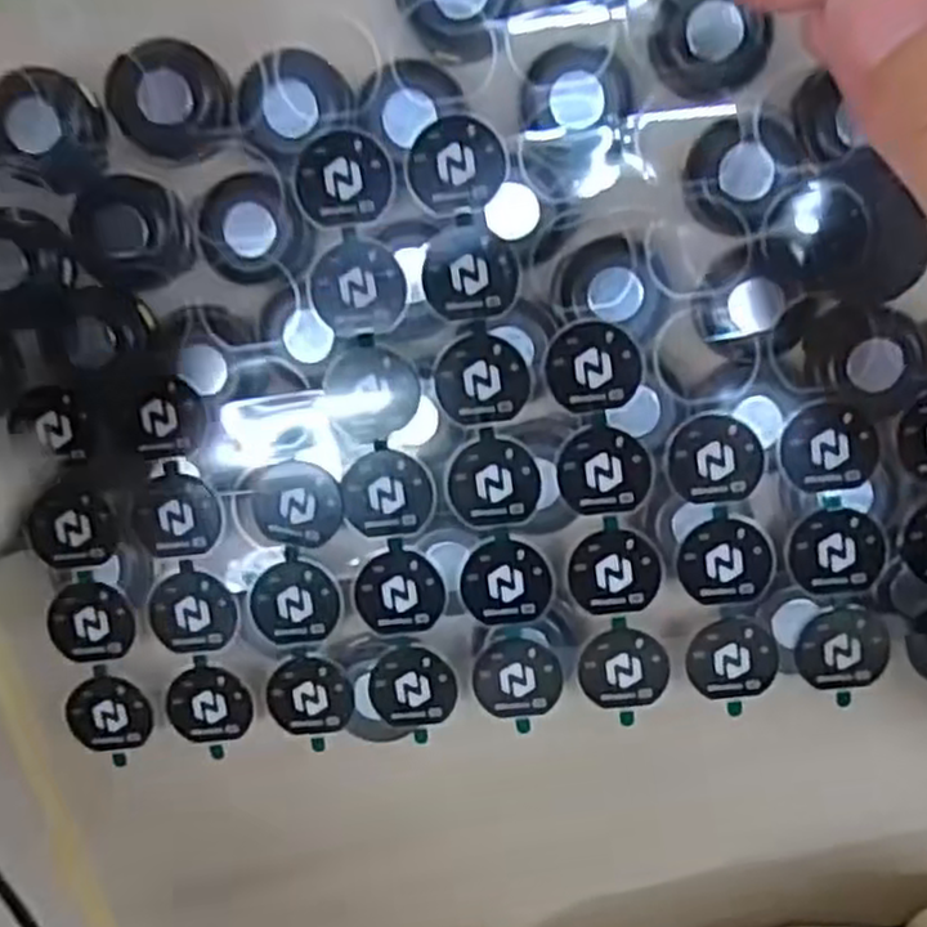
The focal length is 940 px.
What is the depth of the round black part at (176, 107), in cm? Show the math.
Edge pixels: (105, 99), (231, 99)
Physical size ≈ 3.2 cm
Size in the image = 231 - 105 = 126 px
Distance from the camera = focal length × physical size / size in the image = 940 × 3.2 / 126 = 23.9 cm
